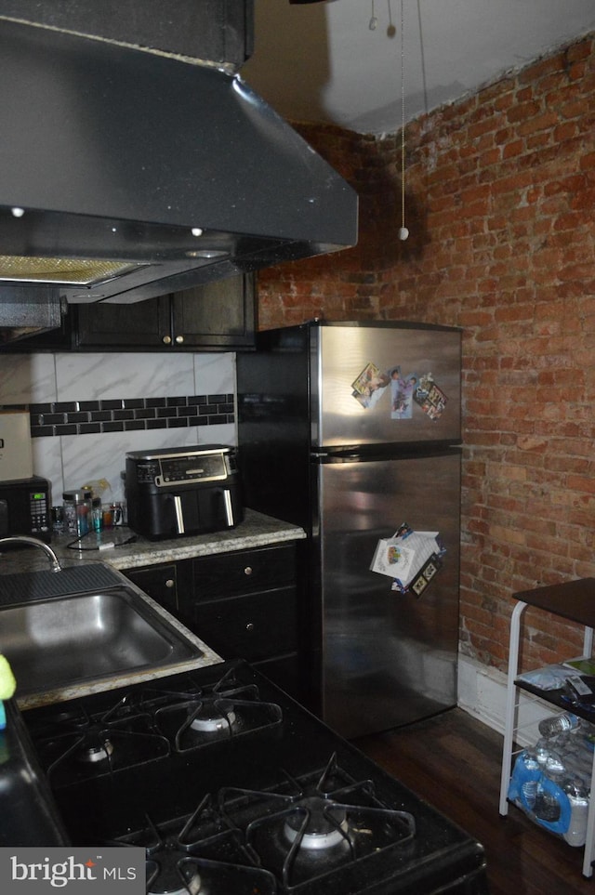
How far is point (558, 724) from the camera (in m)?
2.359
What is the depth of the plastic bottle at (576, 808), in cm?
218.0
